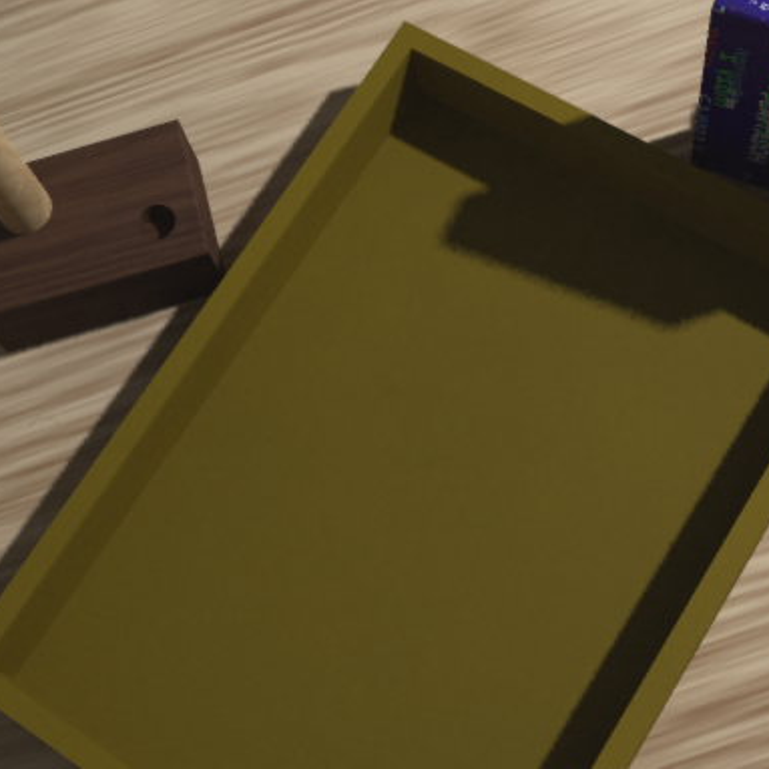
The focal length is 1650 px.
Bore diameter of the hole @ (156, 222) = 10 mm
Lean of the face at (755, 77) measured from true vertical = 0°
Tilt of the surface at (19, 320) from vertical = 0°
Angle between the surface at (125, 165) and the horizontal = 0°
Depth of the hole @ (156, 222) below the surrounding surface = 6 mm
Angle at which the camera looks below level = 71°
